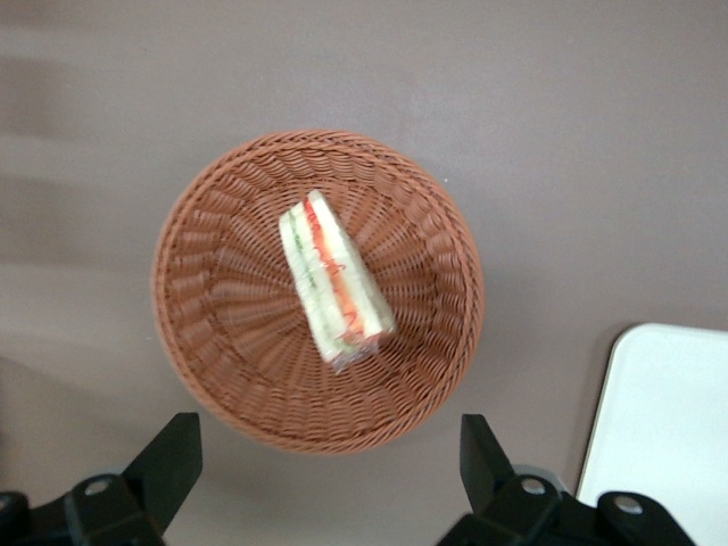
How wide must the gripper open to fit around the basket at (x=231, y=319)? 11.4 inches
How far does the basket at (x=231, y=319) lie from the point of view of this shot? 17.2 inches
